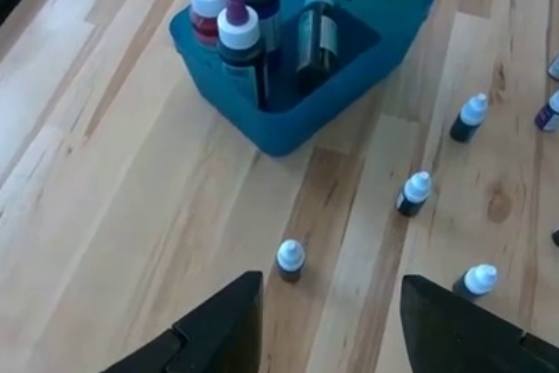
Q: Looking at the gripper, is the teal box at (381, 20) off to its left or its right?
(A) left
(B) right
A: (B) right
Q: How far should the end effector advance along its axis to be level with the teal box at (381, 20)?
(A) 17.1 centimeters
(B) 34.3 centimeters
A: (B) 34.3 centimeters
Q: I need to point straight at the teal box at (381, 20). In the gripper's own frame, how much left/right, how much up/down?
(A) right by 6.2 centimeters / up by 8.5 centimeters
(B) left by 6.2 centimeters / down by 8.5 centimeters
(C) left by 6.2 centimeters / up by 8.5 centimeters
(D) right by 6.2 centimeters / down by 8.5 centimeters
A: (A) right by 6.2 centimeters / up by 8.5 centimeters
